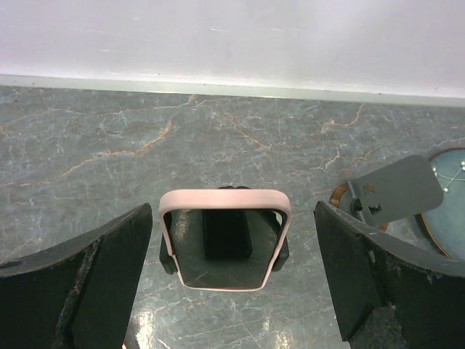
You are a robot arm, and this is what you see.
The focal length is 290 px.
Tell me how much farther the gripper must advance to line up with the pink case at (183, 199). (Unit: inches)

0.2

left or right of the gripper, the pink case at (183, 199)?

left

In a straight line, how far is the black phone at (227, 236) from the fingertips (inches)?

1.4

